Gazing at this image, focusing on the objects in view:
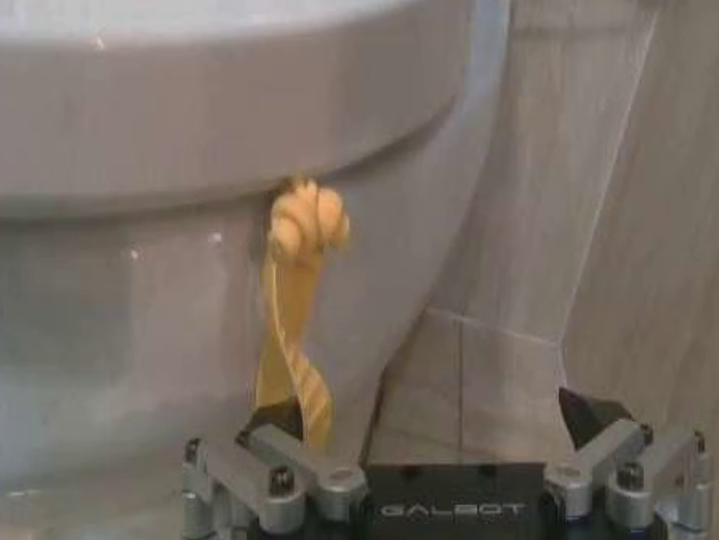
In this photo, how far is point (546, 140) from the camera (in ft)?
2.442

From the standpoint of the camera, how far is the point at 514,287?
0.829 meters

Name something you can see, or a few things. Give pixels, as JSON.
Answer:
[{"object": "yellow tie", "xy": [295, 314]}, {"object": "bowl", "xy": [93, 338]}]

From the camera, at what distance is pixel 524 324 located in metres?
0.848

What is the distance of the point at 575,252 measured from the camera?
0.789 metres

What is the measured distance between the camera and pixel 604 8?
67.4cm

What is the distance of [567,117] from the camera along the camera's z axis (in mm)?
728

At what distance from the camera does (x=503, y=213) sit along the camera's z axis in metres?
0.792
